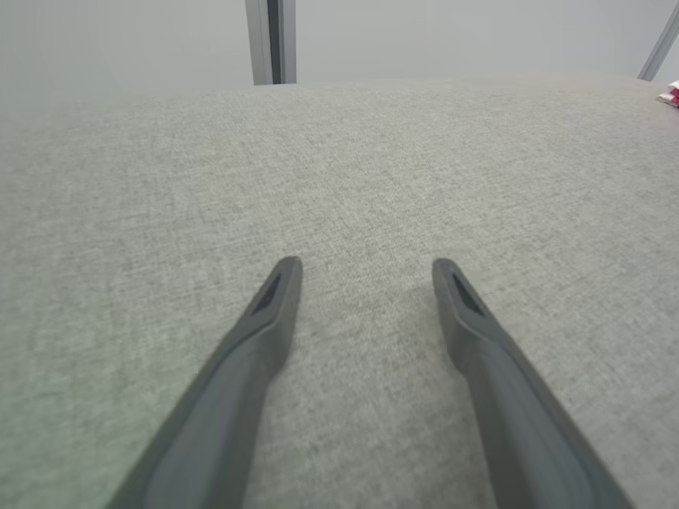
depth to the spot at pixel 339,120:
0.195 m.
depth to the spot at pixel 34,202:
0.139 m.
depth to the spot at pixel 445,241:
0.123 m.
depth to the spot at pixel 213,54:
0.498 m.
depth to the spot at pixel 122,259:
0.118 m.
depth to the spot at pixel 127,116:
0.192 m.
